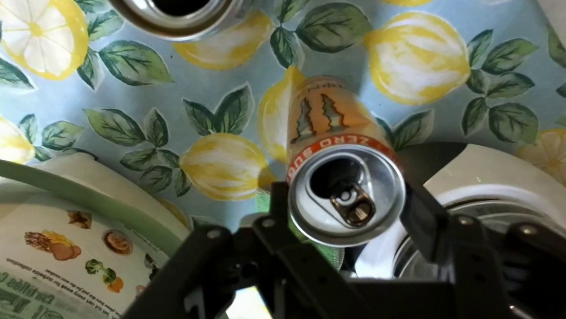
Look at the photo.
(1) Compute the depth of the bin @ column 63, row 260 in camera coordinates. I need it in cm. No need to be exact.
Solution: About 21 centimeters
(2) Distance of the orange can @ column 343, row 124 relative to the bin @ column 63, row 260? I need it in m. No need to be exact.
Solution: About 0.18 meters
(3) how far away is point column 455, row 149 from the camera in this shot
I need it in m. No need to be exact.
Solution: About 0.29 meters
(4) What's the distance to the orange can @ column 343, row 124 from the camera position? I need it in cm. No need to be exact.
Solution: About 17 centimeters
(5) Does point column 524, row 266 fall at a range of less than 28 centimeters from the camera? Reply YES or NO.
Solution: YES
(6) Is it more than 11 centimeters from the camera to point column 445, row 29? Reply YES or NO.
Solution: YES
